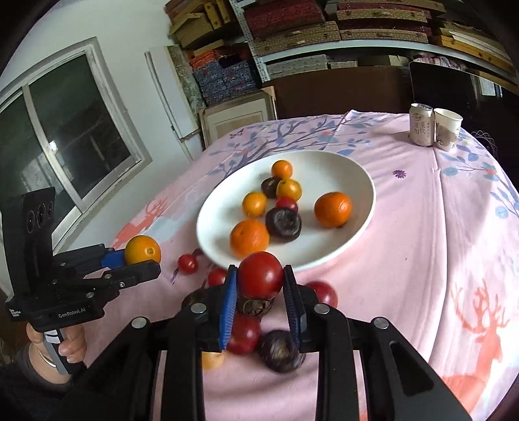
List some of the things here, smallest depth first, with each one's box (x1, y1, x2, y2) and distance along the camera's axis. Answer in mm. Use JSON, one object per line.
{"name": "white plate", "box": [196, 151, 376, 271], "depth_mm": 323}
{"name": "patterned storage box", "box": [330, 61, 358, 69], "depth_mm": 812}
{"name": "patterned storage box", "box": [267, 54, 328, 79], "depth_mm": 895}

